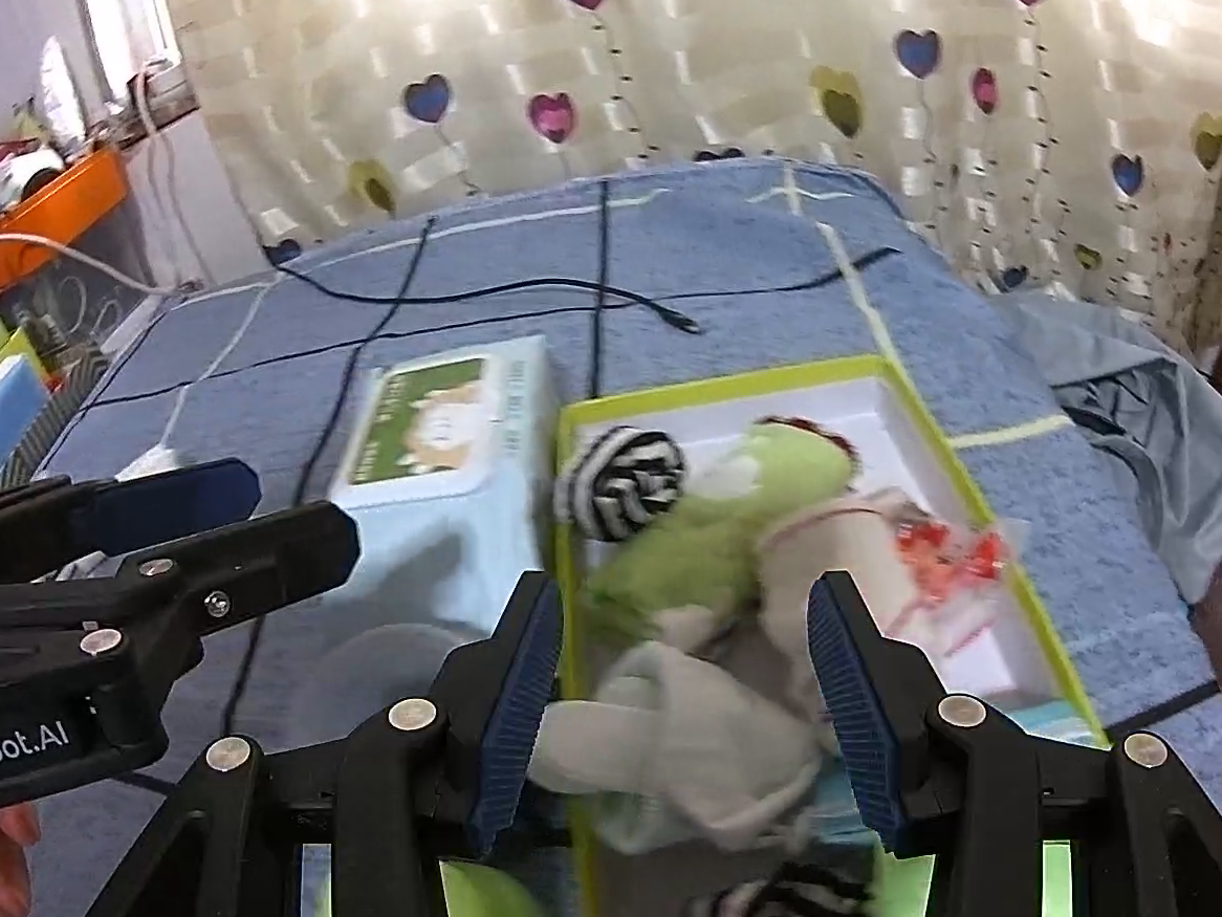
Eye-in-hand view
Looking at the green-rimmed box and the green roll, what sits nearer the lens is the green roll.
The striped sock ball measures 0.037 m across.
Between the pale sock and the blue plaid bedspread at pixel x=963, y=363, the one that comes first in depth is the pale sock.
